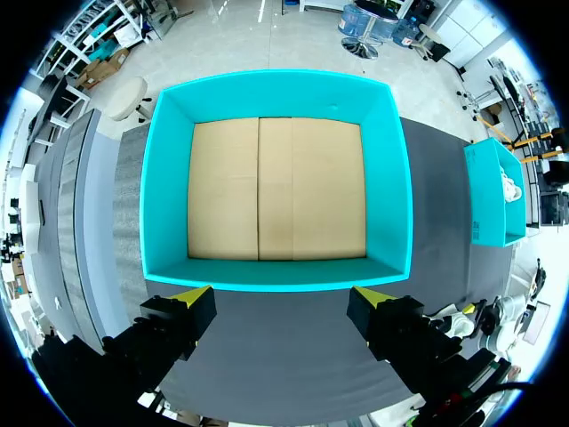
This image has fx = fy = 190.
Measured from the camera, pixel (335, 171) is 34.3 cm away.
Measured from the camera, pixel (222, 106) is 28.8 cm away.
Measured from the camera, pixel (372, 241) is 31.8 cm away.
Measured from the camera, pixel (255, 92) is 25.8 cm away.
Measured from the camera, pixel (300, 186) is 34.2 cm away.
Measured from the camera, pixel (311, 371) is 34.5 cm away.
